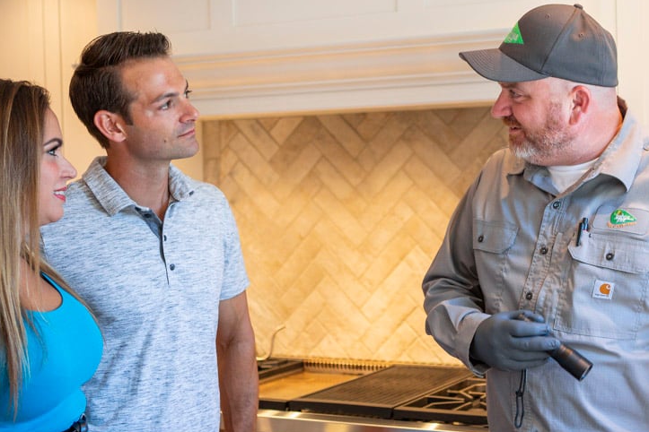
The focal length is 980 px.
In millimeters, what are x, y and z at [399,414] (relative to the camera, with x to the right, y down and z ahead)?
(185, 493, 2416)

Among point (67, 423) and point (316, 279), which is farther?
point (316, 279)

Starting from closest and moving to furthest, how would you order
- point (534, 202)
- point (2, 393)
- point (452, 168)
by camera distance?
point (2, 393)
point (534, 202)
point (452, 168)

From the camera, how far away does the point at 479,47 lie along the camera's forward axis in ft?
7.82

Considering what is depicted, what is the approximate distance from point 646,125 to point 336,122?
3.61 feet

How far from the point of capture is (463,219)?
199cm

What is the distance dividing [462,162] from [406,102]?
456mm

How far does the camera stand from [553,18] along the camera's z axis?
5.77 ft

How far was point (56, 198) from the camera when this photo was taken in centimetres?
171

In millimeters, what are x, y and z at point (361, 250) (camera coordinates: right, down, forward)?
(117, 109, 3095)

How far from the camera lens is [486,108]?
2.87 metres

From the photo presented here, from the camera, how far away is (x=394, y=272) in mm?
3043

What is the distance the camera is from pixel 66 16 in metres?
3.12

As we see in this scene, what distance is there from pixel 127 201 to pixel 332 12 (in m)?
0.94

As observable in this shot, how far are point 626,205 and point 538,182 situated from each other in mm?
186

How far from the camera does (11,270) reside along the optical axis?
1562mm

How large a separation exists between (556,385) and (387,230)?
1.39 meters

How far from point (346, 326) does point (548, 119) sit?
150cm

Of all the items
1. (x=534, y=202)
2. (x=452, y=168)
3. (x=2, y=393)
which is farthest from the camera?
(x=452, y=168)

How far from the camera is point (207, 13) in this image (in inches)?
109

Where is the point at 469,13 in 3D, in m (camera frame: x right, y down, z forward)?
(0.36, -0.51, 2.42)

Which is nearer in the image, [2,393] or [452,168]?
[2,393]

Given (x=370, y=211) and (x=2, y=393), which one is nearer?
(x=2, y=393)
